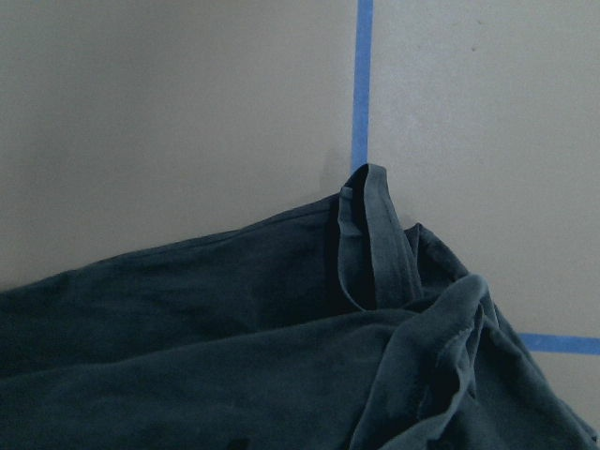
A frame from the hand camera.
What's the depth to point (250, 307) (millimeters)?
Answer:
227 mm
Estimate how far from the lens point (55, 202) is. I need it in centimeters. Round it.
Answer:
24 cm
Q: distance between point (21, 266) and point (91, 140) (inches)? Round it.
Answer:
3 in
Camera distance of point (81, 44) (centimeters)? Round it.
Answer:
26 cm
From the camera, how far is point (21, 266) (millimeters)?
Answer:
235 mm
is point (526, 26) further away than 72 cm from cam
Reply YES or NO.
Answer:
NO
